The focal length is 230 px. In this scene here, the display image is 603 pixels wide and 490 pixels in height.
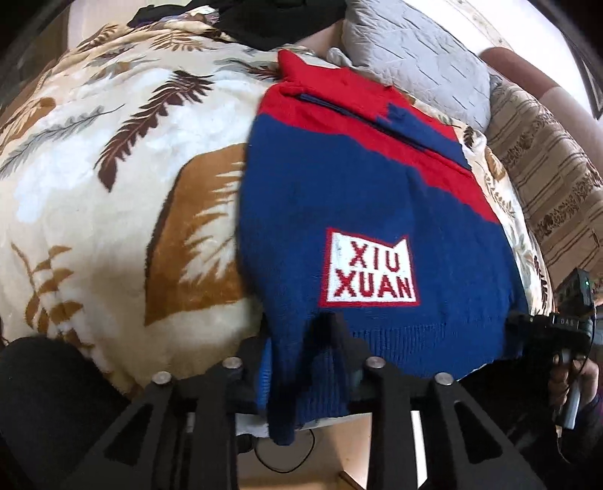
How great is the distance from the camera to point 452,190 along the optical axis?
0.25 m

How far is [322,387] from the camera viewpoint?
0.10m

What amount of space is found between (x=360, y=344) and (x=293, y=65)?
35.9 centimetres

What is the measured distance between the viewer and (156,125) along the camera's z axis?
0.465 ft

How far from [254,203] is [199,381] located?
0.336 ft

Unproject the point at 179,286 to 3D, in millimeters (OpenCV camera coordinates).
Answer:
(-62, 14, 106)

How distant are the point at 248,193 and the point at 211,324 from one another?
0.08 meters

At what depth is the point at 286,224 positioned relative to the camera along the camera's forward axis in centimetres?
13.4

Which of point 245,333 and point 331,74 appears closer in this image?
point 245,333

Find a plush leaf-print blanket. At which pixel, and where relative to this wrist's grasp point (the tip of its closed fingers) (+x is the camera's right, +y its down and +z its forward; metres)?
(124,196), offset (-0.110, -0.074, -0.021)

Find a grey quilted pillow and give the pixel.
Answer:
(418, 57)

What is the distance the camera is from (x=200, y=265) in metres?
0.11

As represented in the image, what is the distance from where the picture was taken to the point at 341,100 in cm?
23.6

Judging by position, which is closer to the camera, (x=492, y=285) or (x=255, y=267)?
(x=255, y=267)

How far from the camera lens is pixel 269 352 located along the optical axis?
0.303 ft

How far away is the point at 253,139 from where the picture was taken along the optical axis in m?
0.16

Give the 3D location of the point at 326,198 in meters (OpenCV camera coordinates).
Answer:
(0.018, -0.042, 0.156)

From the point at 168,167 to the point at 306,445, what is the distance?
622 mm

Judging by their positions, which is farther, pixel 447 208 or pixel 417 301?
pixel 447 208
